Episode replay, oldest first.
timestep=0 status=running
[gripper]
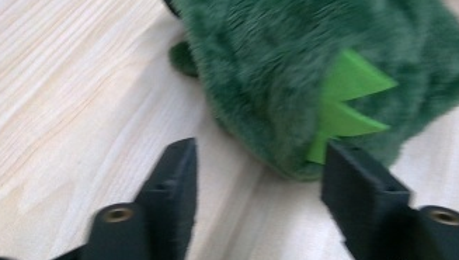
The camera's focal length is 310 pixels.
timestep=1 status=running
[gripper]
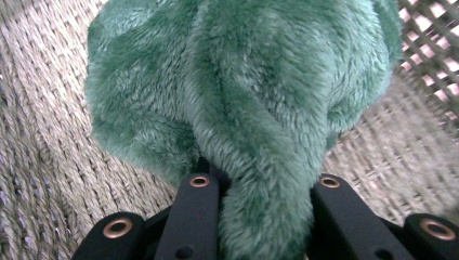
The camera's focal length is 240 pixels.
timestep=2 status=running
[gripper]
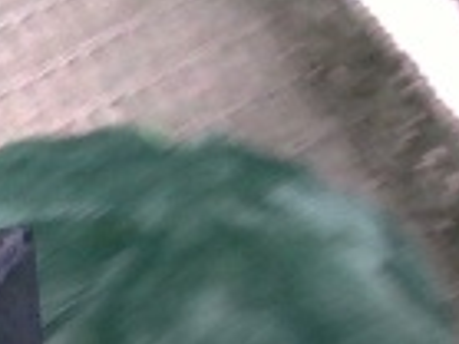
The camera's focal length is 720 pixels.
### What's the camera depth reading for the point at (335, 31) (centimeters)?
approx. 25.1 centimetres

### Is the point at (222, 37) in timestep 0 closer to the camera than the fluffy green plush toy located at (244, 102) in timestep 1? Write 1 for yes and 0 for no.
0

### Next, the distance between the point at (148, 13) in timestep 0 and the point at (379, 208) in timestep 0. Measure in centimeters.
approx. 20.4 centimetres

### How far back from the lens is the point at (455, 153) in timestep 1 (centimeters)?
approx. 15.2 centimetres

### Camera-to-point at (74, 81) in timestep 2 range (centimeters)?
approx. 26.9 centimetres

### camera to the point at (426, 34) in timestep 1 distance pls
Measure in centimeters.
approx. 13.8 centimetres

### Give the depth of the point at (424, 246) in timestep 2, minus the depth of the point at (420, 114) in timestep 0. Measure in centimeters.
9.4 centimetres

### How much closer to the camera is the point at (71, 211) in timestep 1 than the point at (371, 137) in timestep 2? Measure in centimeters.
7.8 centimetres

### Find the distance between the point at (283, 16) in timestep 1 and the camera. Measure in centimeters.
approx. 7.8 centimetres

